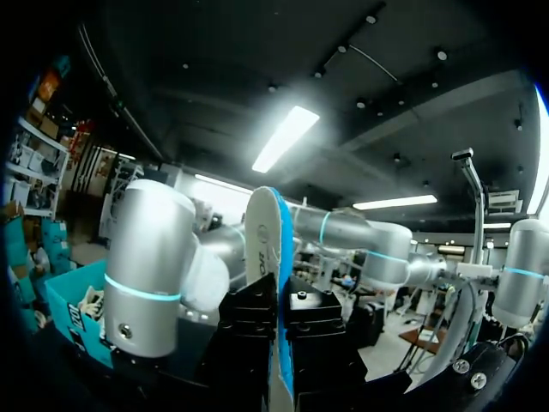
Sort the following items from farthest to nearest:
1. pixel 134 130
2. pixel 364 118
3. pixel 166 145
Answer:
pixel 166 145 → pixel 134 130 → pixel 364 118

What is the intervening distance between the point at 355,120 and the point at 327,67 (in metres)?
0.919

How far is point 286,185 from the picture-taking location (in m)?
4.980

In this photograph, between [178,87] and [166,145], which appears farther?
[166,145]

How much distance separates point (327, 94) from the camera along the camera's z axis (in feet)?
6.168

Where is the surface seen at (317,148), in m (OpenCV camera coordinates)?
(0.669, -1.082, 2.966)

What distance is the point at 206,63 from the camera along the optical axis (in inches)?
64.13

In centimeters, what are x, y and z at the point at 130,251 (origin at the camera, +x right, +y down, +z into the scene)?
(-13.5, 3.7, 12.1)

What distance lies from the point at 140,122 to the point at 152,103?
755 mm

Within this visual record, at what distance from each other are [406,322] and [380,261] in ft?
10.985

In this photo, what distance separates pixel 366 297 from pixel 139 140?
5858mm

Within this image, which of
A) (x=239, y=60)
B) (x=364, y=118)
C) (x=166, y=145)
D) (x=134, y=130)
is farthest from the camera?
(x=166, y=145)

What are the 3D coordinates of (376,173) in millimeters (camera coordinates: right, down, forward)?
(1954, -741, 3237)

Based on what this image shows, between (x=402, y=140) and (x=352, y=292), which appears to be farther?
(x=402, y=140)

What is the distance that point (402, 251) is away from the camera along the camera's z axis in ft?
1.304

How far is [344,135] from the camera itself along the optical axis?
2.422 meters

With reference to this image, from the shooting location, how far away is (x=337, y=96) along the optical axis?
6.088 feet

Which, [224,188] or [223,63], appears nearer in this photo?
[223,63]

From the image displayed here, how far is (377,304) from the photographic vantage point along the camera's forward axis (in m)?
1.767

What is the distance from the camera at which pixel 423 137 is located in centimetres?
185.6

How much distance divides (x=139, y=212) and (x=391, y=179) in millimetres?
4068

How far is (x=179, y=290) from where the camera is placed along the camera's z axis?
15.6 cm

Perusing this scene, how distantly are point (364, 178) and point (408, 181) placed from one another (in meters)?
1.011
